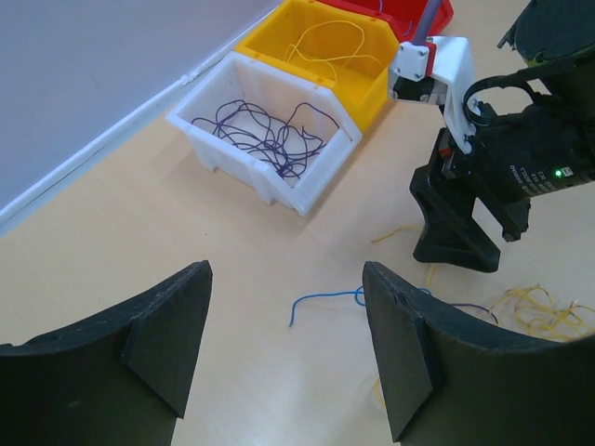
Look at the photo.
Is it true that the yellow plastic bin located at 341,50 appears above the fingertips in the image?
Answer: Yes.
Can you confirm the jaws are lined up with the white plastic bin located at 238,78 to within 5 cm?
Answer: No.
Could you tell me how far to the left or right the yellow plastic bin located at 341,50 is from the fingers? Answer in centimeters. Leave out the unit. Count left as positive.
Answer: -6.2
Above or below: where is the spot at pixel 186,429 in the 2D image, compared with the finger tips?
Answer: Below.
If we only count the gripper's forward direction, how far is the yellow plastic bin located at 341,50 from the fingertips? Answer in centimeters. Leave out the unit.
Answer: 40.3
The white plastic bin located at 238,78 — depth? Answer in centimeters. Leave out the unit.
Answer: 44.1
